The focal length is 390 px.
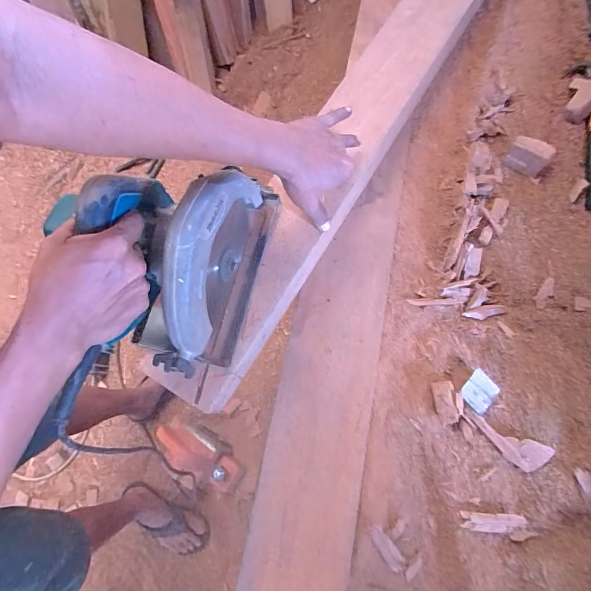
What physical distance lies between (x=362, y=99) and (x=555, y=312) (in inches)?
16.23

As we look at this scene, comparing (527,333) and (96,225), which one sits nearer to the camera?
(96,225)

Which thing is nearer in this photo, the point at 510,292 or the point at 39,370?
the point at 39,370

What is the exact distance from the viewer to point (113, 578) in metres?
1.101

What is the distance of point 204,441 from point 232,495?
0.176m

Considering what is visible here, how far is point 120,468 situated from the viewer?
1.214m

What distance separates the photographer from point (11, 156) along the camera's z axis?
176.9 cm

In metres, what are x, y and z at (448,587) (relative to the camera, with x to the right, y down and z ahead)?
(0.188, 0.358, 0.479)

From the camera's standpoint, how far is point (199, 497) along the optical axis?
112.5 centimetres

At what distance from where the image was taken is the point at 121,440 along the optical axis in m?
1.248

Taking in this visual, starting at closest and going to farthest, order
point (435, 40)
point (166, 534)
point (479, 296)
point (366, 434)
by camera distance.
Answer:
point (366, 434) → point (479, 296) → point (435, 40) → point (166, 534)

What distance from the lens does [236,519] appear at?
108.0cm

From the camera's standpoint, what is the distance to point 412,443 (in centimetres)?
49.6

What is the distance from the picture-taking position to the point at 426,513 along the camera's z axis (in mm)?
488

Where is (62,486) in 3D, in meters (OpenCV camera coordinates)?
(-0.725, 0.594, 1.218)

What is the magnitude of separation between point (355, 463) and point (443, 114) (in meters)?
0.566

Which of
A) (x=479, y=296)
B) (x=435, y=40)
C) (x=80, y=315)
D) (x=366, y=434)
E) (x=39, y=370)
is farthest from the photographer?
(x=435, y=40)

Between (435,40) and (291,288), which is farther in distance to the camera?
(435,40)

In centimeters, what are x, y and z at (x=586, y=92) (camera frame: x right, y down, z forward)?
(46.4, -32.5, 62.5)

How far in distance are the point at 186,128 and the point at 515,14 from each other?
2.476 feet

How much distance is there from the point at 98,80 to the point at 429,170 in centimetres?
50.8

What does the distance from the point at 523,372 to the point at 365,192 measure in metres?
0.338

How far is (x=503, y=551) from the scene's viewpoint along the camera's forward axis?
46.6 cm
